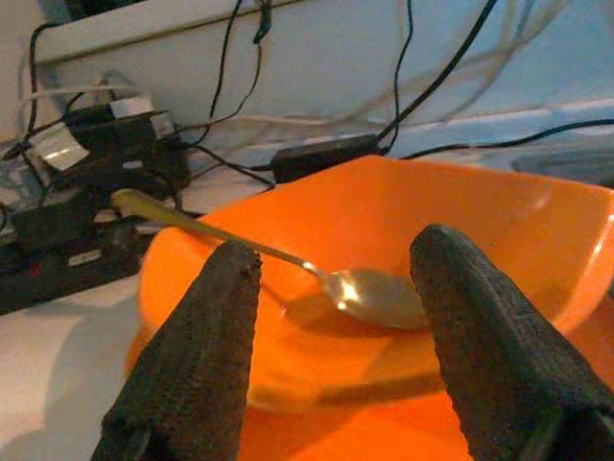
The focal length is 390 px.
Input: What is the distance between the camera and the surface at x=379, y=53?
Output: About 440 mm.
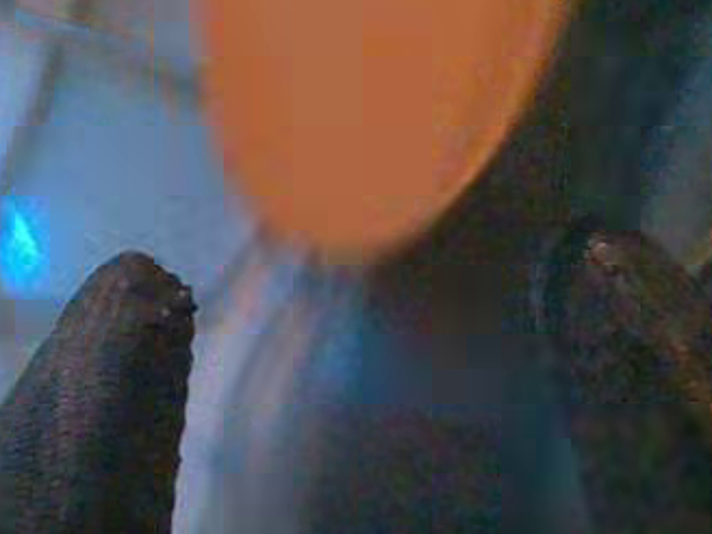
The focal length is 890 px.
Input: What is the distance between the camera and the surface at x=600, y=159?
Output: About 519 mm.
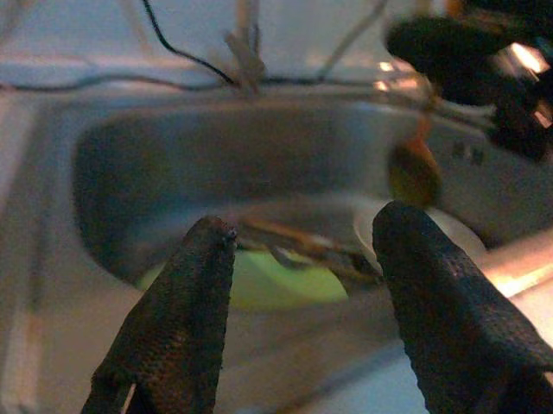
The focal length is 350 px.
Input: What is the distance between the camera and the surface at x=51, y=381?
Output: About 121 mm.
